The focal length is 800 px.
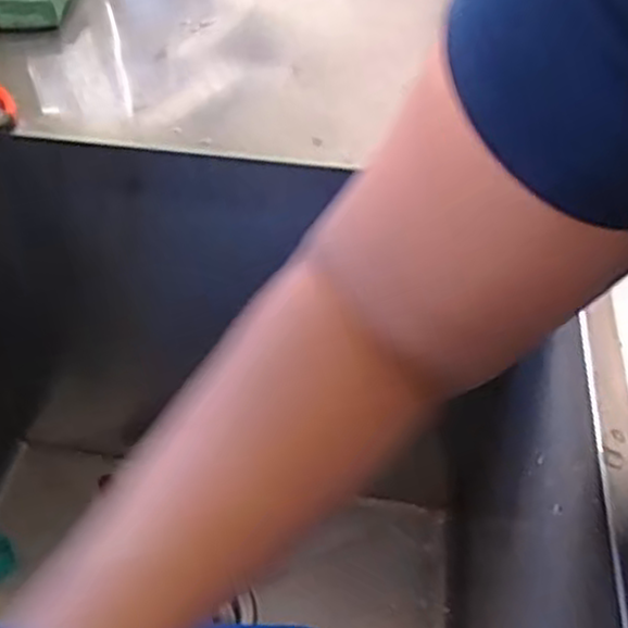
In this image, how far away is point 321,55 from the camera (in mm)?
666

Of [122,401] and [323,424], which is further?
[122,401]

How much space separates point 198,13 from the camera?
27.80 inches

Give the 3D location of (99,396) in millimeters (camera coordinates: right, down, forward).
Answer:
(-232, 89, 840)

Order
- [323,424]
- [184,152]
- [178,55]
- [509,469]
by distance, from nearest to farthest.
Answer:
[323,424], [184,152], [178,55], [509,469]

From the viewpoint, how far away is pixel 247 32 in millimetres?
697

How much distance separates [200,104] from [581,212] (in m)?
0.402

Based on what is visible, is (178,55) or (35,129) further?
(178,55)

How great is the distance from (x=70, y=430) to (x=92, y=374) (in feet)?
0.259

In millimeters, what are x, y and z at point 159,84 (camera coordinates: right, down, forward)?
(-122, -177, 625)

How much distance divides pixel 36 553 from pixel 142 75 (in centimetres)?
45.2

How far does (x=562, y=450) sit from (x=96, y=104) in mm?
405

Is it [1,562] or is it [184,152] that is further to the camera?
[1,562]

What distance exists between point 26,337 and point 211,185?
36.0 centimetres

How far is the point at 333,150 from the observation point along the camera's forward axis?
0.565 m

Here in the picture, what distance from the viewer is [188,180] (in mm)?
568

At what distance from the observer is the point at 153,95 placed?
611 mm

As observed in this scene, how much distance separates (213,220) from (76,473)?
35.3 centimetres

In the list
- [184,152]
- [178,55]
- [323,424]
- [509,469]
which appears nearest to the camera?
[323,424]

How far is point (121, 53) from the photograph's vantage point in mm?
646

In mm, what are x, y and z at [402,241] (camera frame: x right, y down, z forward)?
(32, -26, 308)

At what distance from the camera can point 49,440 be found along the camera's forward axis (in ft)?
2.624

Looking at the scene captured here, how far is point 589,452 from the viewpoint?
39.7cm
